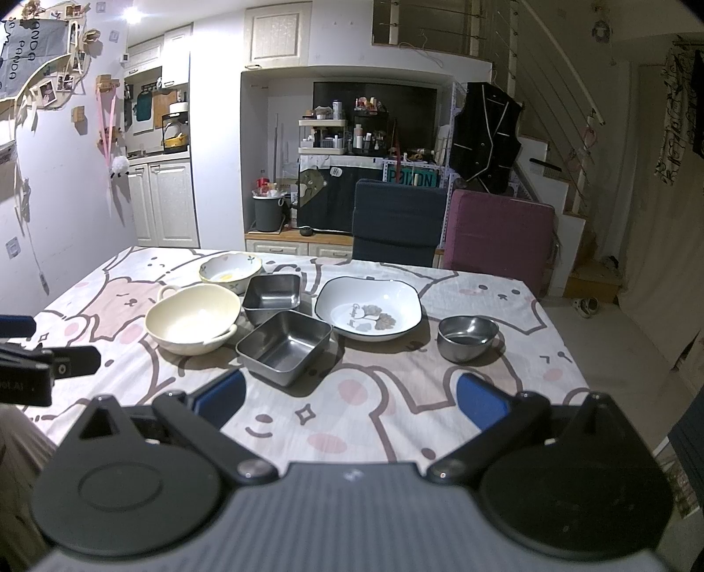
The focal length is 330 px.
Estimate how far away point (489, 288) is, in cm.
76.1
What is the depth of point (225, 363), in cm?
49.1
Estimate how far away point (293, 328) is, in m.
0.556
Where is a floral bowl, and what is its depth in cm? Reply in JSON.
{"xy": [368, 310], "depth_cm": 64.8}
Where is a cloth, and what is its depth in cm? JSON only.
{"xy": [485, 149], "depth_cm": 186.7}
